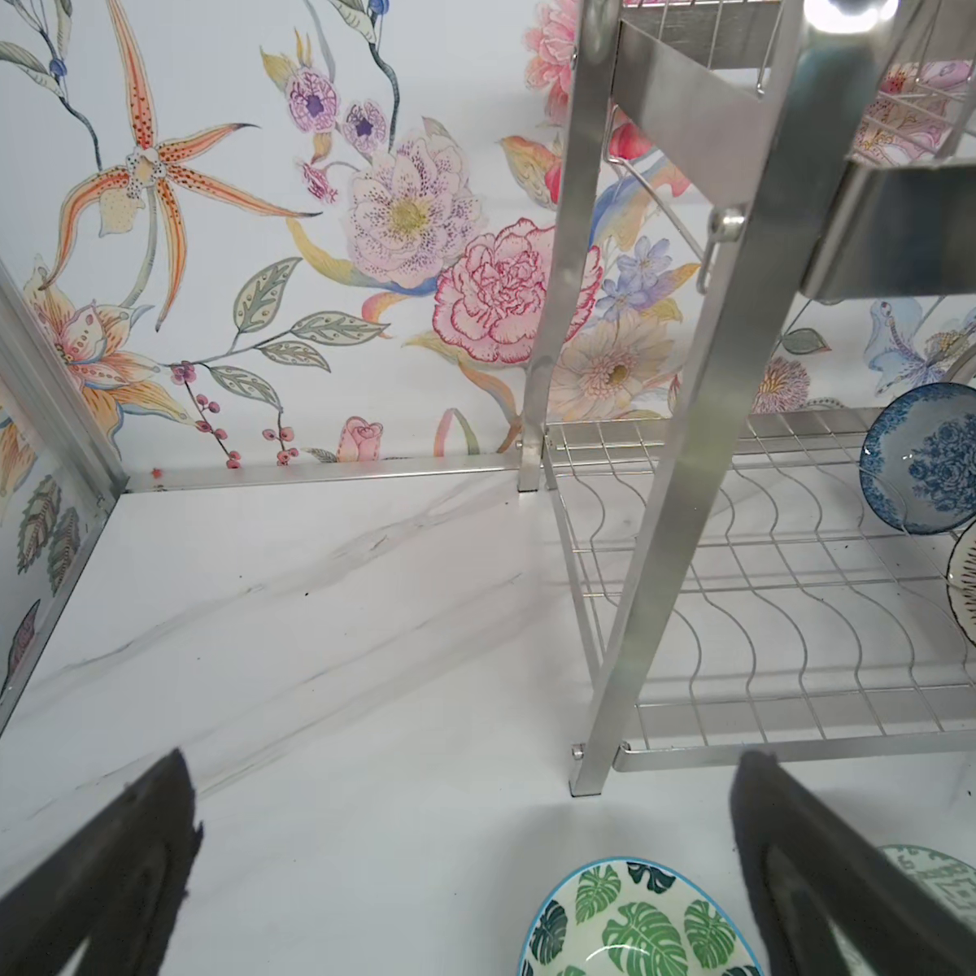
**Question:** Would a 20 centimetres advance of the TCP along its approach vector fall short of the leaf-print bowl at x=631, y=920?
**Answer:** No.

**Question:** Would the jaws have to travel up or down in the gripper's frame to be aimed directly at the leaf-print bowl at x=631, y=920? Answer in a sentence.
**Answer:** To aim directly at the leaf-print bowl at x=631, y=920, the end effector must shift, in its own frame, down.

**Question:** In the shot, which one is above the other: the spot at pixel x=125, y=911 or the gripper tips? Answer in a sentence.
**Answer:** In the shot, the gripper tips are above the spot at pixel x=125, y=911.

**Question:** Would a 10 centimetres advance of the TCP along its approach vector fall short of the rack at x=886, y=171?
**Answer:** No.

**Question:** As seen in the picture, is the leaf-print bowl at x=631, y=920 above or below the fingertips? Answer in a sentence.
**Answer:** In the picture, the leaf-print bowl at x=631, y=920 is below the fingertips.

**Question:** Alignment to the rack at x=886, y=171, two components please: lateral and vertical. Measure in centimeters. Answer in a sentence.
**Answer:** Relative to where the gripper currently aims, the rack at x=886, y=171 lies 9.4 centimetres to the right and 9.0 centimetres up.

